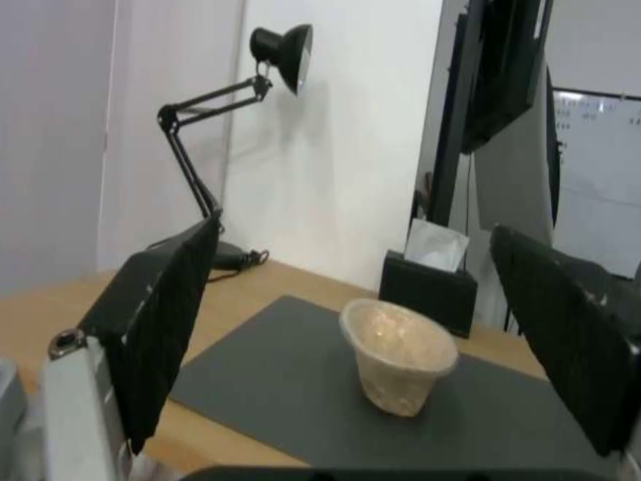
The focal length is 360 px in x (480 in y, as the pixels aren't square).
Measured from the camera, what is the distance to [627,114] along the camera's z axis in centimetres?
237.1

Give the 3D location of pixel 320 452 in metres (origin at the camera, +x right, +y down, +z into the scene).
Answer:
(0.000, 0.158, 0.353)

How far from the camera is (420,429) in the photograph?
0.412 metres

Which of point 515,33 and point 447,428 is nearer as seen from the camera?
point 447,428

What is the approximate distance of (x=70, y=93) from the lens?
0.936m

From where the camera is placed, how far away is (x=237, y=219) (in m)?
1.007

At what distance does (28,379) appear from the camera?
0.381 meters

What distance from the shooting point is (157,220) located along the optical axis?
3.428ft

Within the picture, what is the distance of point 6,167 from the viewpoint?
2.679 feet

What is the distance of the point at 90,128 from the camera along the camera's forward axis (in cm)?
100.7

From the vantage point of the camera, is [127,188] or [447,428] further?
[127,188]

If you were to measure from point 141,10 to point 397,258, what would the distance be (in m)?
0.891

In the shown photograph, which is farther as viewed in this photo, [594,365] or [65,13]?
[65,13]

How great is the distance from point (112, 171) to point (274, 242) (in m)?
0.531

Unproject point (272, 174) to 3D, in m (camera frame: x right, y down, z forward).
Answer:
(-0.131, -0.137, 0.977)

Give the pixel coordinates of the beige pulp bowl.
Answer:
(398,364)

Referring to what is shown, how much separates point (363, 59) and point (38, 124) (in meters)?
0.815

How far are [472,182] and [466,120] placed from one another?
1.826 m
